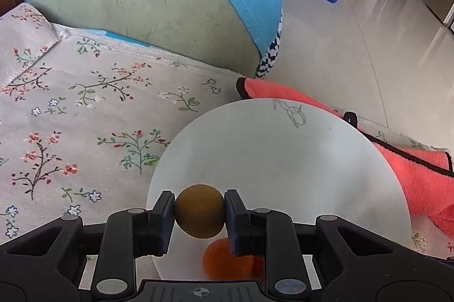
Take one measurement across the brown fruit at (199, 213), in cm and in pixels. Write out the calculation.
Actual size ≈ 2.6 cm
Edges: (199, 184), (199, 238)
Apparent size = 238 - 184 = 54 px
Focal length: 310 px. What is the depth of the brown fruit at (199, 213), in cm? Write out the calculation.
Distance from the camera = focal length × actual size / apparent size = 310 × 2.6 / 54 = 14.9 cm
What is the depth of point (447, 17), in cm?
207.4
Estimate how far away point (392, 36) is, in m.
1.437
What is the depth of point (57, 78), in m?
0.284
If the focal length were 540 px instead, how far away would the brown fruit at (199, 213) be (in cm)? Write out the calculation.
Distance from the camera = focal length × actual size / apparent size = 540 × 2.6 / 54 = 26.0 cm
